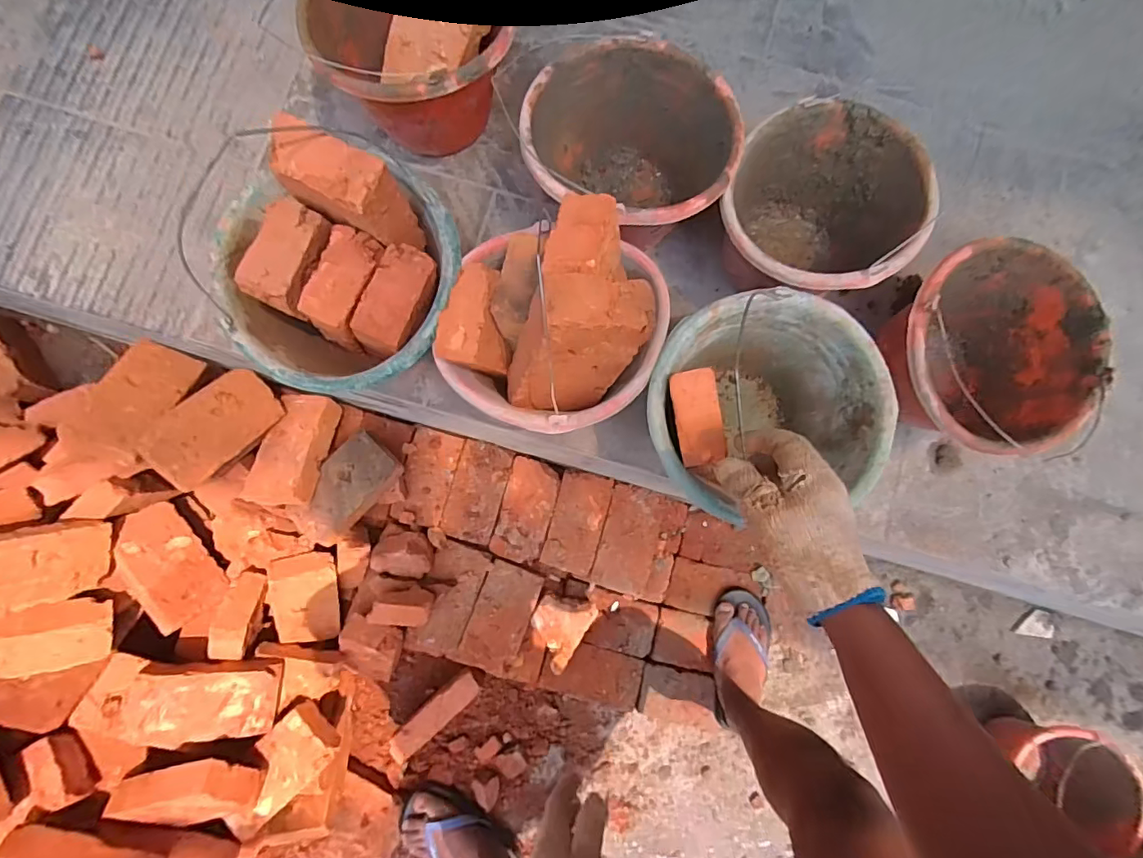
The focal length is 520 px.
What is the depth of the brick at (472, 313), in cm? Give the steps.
Edges: (476, 262), (477, 372)
Real size ≈ 12.0 cm
Size in the image = √((477 - 476)² + (372 - 262)²) = 110 px
Distance from the camera = focal length · real size / size in the image = 520 · 12.0 / 110 = 56.7 cm
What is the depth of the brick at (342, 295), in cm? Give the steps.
Edges: (351, 227), (328, 340)
Real size ≈ 12.1 cm
Size in the image = √((351 - 328)² + (340 - 227)²) = 115 px
Distance from the camera = focal length · real size / size in the image = 520 · 12.1 / 115 = 54.7 cm
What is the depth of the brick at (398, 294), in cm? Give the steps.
Edges: (420, 251), (369, 353)
Real size ≈ 11.8 cm
Size in the image = √((420 - 369)² + (353 - 251)²) = 114 px
Distance from the camera = focal length · real size / size in the image = 520 · 11.8 / 114 = 53.8 cm
